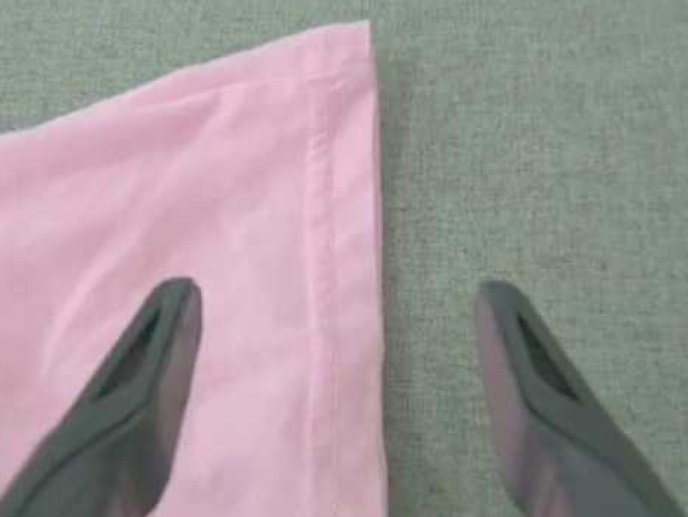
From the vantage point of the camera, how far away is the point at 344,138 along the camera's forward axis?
0.210 meters

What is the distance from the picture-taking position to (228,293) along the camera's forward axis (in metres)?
0.196

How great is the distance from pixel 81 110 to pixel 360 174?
3.40 inches

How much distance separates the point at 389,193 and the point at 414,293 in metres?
0.030

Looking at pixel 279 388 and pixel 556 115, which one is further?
pixel 556 115

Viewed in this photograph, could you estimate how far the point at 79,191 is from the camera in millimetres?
210

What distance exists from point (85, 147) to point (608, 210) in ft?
0.494

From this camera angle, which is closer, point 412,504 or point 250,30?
point 412,504

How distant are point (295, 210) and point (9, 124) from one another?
103 mm

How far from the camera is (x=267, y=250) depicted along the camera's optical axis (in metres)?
0.200

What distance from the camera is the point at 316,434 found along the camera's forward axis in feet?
0.571

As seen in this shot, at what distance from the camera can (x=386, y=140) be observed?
0.213 metres

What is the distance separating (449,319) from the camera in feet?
0.634

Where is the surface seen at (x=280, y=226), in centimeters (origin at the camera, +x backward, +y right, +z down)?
(-20.3, -1.8, -0.9)

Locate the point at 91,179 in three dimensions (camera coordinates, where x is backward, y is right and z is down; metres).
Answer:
(-0.211, -0.074, -0.023)

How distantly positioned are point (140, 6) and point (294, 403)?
0.494 feet

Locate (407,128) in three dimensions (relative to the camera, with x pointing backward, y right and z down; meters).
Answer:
(-0.214, 0.019, -0.039)

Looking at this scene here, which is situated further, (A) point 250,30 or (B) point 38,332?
(A) point 250,30

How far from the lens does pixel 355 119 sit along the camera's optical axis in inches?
8.30

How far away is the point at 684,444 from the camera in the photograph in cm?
17.7

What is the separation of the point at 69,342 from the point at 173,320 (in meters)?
0.108
